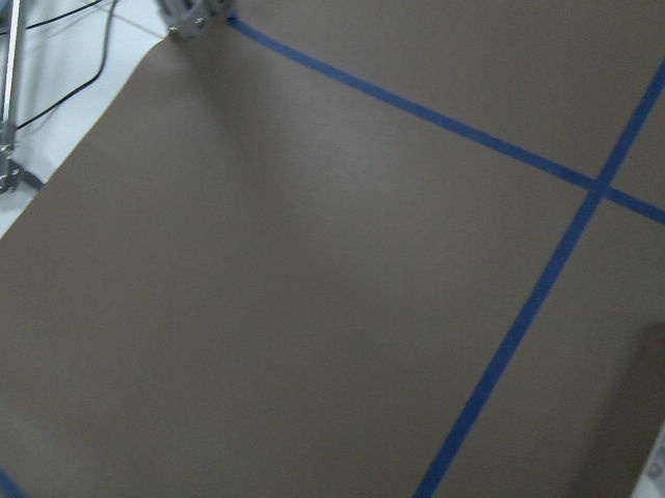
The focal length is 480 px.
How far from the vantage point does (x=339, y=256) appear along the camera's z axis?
369mm

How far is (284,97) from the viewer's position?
0.422 metres

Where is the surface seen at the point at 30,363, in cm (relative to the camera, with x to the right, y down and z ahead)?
(-23.9, 8.9, 38.0)

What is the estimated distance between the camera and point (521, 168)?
368mm

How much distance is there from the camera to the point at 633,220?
0.343m

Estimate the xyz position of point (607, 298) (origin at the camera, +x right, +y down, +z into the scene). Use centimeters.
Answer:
(18.8, 3.2, 32.9)

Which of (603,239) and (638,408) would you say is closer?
(638,408)

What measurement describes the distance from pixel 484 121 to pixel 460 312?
156 millimetres

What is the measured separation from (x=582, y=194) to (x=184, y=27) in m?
0.370

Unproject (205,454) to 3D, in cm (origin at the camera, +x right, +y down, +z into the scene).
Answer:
(-8.9, 14.4, 33.9)

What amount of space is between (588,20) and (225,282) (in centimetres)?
36.8

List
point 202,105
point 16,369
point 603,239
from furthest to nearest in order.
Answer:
point 202,105
point 16,369
point 603,239

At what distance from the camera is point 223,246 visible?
38.6 cm

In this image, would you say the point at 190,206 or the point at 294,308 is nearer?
the point at 294,308

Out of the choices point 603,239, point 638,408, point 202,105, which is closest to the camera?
point 638,408

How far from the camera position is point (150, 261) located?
392 millimetres

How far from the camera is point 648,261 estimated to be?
33.2 centimetres

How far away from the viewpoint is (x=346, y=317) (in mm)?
353

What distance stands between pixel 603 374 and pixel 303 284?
0.213m

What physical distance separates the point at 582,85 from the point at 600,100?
0.018 metres

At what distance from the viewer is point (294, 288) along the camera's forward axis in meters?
0.366

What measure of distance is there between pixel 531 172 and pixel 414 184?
8.8 centimetres

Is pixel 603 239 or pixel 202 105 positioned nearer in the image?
pixel 603 239
